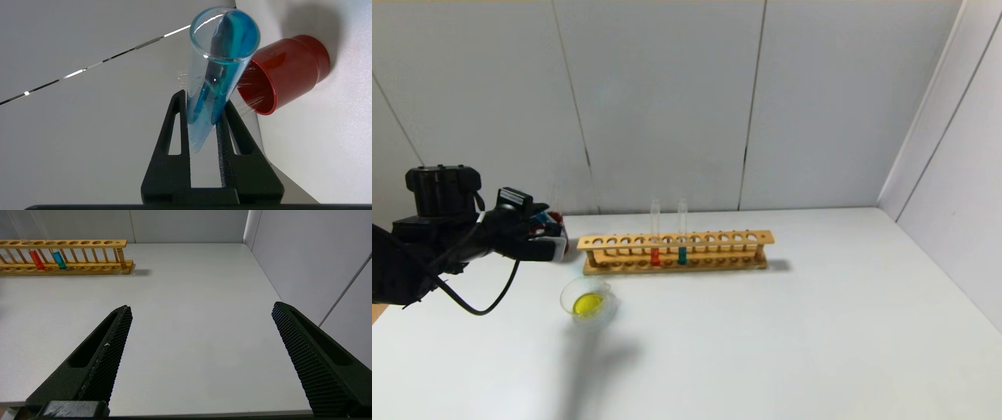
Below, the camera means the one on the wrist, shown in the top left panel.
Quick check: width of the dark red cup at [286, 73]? Around 7.3 centimetres across.
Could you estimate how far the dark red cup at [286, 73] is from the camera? Depth: 20.8 centimetres.
